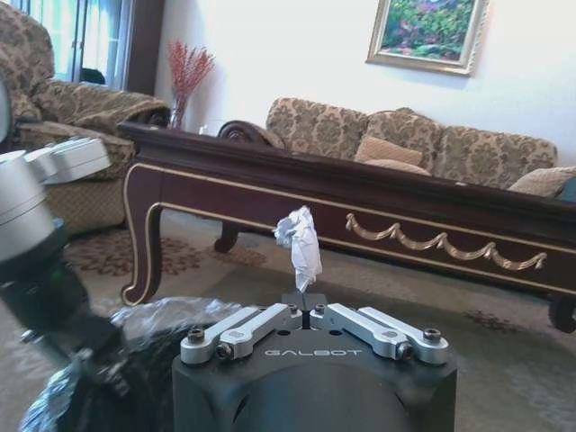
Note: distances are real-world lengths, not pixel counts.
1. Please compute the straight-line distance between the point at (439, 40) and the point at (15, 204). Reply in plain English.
Just about 315 cm.
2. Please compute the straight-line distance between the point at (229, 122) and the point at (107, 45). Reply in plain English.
Just about 154 cm.
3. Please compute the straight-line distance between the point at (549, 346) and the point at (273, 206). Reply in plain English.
Just about 118 cm.
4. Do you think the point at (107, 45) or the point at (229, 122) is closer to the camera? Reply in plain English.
The point at (229, 122) is nearer.
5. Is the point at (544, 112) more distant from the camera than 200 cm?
yes
